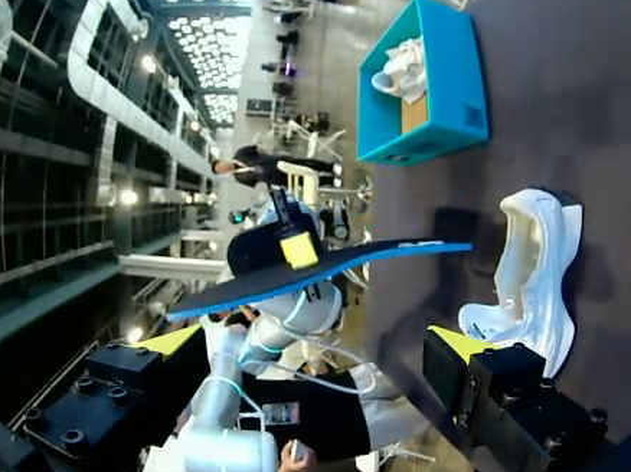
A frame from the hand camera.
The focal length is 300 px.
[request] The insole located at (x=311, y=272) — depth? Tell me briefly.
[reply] Close to 0.7 ft.
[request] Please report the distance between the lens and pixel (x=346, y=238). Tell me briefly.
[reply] Its depth is about 12.4 ft.
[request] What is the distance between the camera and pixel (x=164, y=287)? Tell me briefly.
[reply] I'd say 23.4 ft.
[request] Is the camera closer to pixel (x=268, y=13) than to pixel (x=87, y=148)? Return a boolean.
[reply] False
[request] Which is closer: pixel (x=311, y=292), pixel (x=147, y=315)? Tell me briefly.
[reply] The closer one is pixel (x=311, y=292).
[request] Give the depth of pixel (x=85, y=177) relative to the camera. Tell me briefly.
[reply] I'd estimate 15.6 ft.
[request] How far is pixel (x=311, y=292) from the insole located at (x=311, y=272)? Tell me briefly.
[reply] It's about 0.5 ft.
